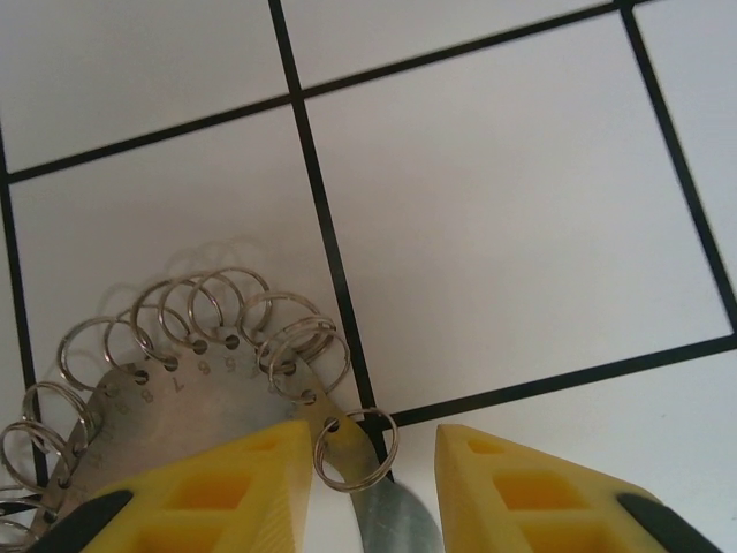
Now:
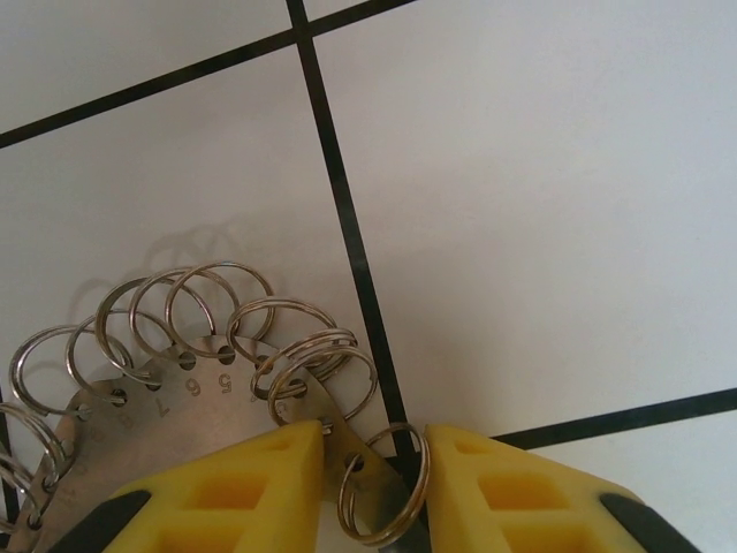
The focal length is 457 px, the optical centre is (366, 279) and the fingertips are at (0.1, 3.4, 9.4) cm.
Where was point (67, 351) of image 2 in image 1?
[104, 338]
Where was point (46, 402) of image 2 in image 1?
[82, 380]
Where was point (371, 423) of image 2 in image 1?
[345, 392]
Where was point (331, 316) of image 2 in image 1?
[315, 305]
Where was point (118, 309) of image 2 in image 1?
[147, 304]
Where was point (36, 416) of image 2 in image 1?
[73, 391]
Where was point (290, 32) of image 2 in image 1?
[287, 96]
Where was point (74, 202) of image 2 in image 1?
[101, 222]
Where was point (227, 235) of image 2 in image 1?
[233, 248]
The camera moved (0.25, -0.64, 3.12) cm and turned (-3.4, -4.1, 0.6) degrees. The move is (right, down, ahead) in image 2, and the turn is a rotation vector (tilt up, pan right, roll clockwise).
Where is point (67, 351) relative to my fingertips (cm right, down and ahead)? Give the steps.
In image 1: (104, 338)
Lens distortion: small
With the camera's turn undone = (104, 338) rotated by (3.4, 4.1, -0.6) degrees = (148, 311)
Shift in x = 148 - 67 = 81 px
Pixels from centre = 148 - 366 = -218 px
Depth = (focal length * move right - pixels from centre * move ahead) / shift = (457 * 0.25 - (-218) * 3.12) / 81 = (114.25 - (-680.16)) / 81 = 794.41 / 81 = 9.8 cm
Right of the camera = (x - centre x) * depth / focal length = (67 - 366) * 9.8 / 457 = -6.4 cm
Down from the camera = (y - centre y) * depth / focal length = (351 - 279) * 9.8 / 457 = 1.5 cm
From the fingertips = (right, down, depth) - fingertips = (-6.4, 1.5, 9.8) - (0.1, 3.4, 9.4) = (-6.5, -1.9, 0.4) cm
Between the fingers? no
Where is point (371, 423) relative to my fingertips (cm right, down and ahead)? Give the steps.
In image 1: (345, 392)
Lens distortion: small
With the camera's turn undone = (345, 392) rotated by (3.4, 4.1, -0.6) degrees = (379, 364)
Shift in y = 364 - 423 = -59 px
Pixels from centre = 364 - 279 = 85 px
Depth = (focal length * move down - pixels from centre * move ahead) / shift = (457 * (-0.64) - 85 * 3.12) / (-59) = (-292.48 - 265.2) / (-59) = -557.68 / (-59) = 9.5 cm
Right of the camera = (x - centre x) * depth / focal length = (371 - 366) * 9.5 / 457 = 0.1 cm
Down from the camera = (y - centre y) * depth / focal length = (423 - 279) * 9.5 / 457 = 3.0 cm
From the fingertips = (right, down, depth) - fingertips = (0.1, 3.0, 9.5) - (0.1, 3.4, 9.4) = (0.0, -0.4, 0.1) cm
Between the fingers? yes
